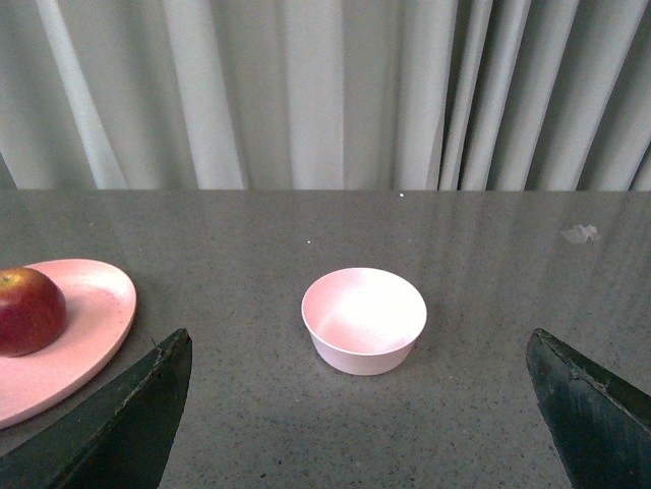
(1) Along the approach vector, what's the offset from the TCP to the bowl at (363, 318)?
Solution: Around 27.4 centimeters.
(2) Measured only along the gripper's pointing direction, how far away from the fingertips is the apple?
Solution: Around 22.3 centimeters.
(3) Lateral shift needed to align the end effector with the apple?
Solution: 29.1 centimeters to the left.
(4) Estimate the left/right move needed to align the gripper with the bowl.
Solution: 3.3 centimeters to the right.
